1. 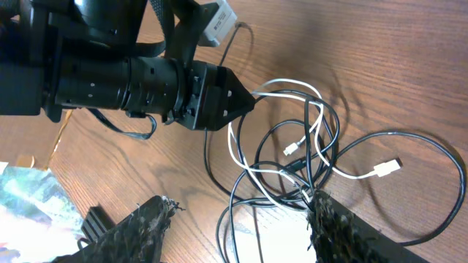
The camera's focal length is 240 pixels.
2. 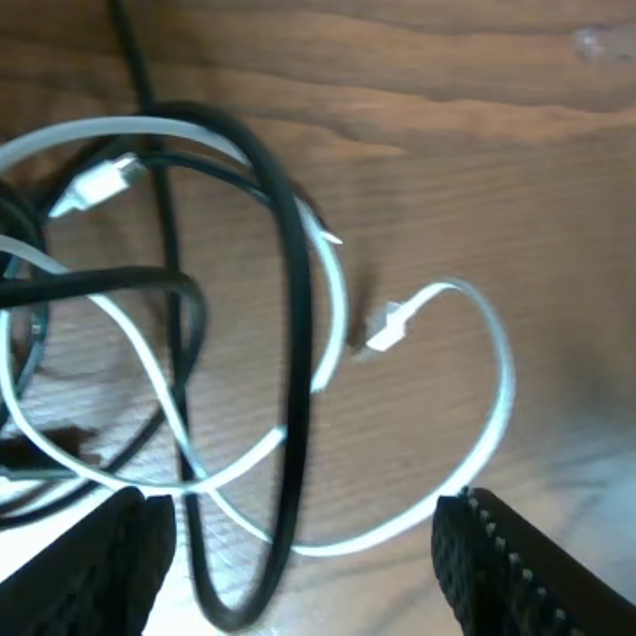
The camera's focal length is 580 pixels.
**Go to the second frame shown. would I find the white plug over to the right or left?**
left

